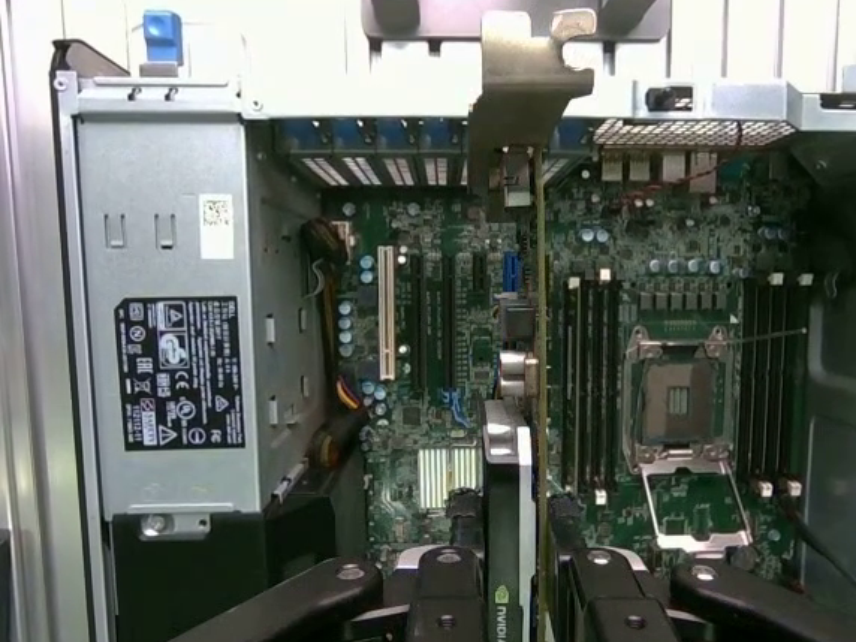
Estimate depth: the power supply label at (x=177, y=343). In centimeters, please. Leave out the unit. 24.2
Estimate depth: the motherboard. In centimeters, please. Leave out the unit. 39.8
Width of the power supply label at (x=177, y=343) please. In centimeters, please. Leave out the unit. 4.9
